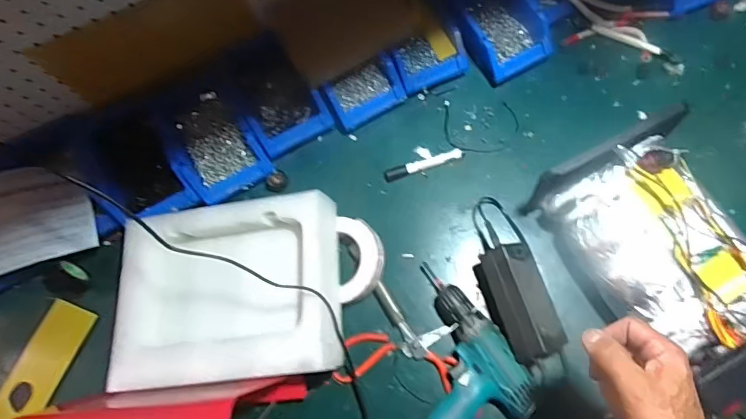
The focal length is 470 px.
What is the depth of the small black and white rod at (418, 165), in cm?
75.5
